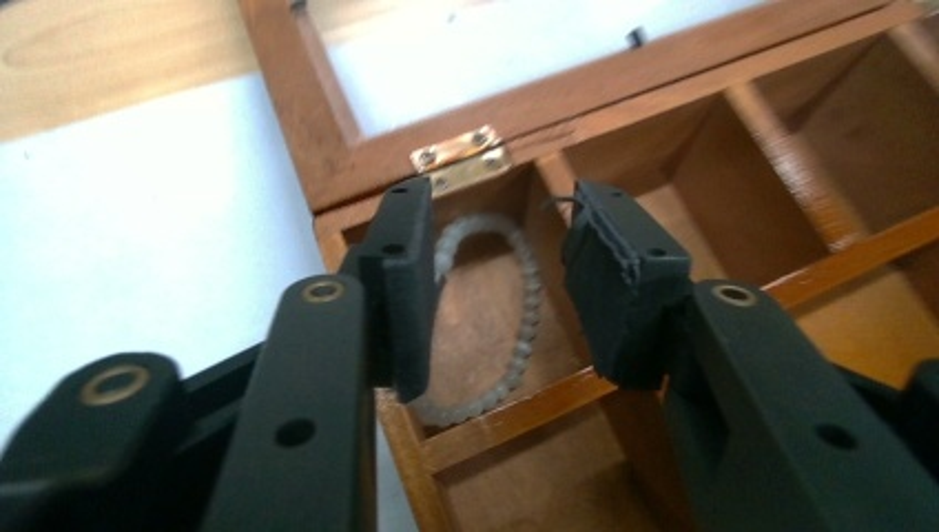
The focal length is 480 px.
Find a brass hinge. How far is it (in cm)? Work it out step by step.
Location: (468, 160)
Edges: (423, 174), (505, 146)
Size in pixels = √((505 − 423)² + (174 − 146)²) = 87 px
Actual size ≈ 2.4 cm
Distance from the camera = focal length × actual size / size in pixels = 480 × 2.4 / 87 = 13.2 cm
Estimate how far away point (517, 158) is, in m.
0.131
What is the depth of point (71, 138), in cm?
18.2
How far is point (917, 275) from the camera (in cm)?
17.2
